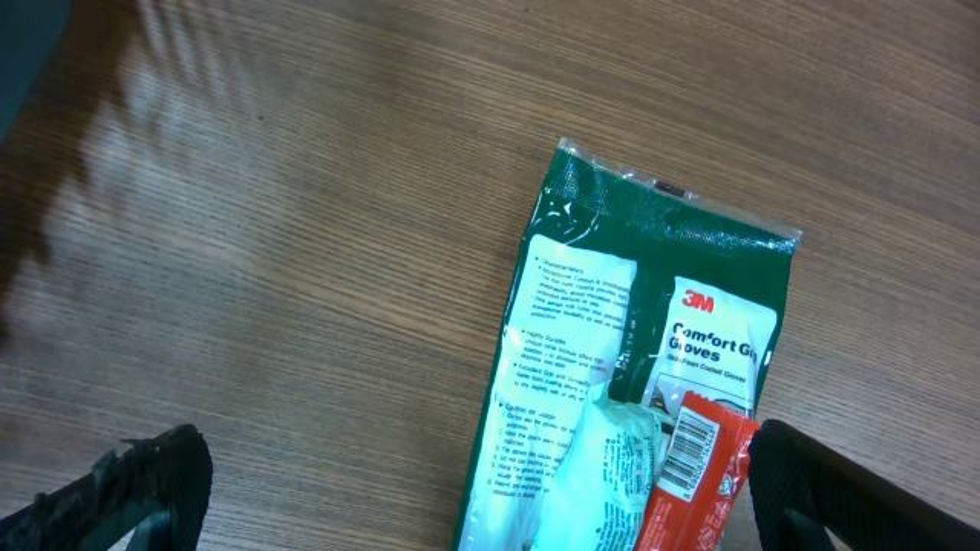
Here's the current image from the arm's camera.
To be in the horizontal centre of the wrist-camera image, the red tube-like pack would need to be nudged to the left.
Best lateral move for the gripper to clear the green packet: left.
